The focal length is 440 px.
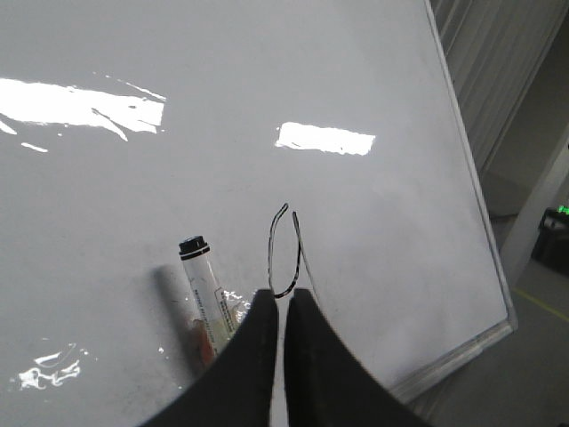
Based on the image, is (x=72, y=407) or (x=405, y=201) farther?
(x=405, y=201)

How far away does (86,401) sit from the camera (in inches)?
7.80

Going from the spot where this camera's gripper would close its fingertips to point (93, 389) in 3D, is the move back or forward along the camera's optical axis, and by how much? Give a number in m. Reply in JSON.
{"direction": "forward", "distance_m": 0.085}

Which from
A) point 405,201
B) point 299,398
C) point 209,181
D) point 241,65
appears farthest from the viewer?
point 405,201

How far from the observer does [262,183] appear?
0.32 m

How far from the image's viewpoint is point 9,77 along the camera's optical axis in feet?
0.68

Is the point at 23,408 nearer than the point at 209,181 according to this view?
Yes

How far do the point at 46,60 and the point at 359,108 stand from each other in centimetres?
30.3

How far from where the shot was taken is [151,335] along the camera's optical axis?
22.8 cm

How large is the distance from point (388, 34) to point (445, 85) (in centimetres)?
16.2

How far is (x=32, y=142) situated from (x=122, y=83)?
6.5cm

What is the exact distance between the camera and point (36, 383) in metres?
0.19

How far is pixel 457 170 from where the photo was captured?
2.009 ft

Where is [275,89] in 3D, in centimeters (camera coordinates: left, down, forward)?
(0.8, -8.7, 35.8)

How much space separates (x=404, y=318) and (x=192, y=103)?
11.09 inches

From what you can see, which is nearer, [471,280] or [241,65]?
[241,65]

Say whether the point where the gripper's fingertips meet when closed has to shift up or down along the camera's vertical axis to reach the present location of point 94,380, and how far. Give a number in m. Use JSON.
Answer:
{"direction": "down", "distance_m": 0.051}

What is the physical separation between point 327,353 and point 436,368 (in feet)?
1.32

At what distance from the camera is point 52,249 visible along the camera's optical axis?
0.20 meters

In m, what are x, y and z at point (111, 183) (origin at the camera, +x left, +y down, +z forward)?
(0.092, -0.006, 0.233)

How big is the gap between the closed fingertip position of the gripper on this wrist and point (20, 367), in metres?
0.13

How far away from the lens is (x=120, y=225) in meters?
0.23

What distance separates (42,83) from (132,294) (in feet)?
0.38

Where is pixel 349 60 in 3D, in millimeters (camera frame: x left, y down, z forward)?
(-68, -141, 460)

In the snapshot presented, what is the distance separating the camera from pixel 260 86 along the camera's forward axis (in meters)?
0.34

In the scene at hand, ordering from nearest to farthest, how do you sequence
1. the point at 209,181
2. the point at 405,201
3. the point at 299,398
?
the point at 299,398, the point at 209,181, the point at 405,201

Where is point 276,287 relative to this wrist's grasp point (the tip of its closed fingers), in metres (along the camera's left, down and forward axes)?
(0.006, 0.031, 0.187)
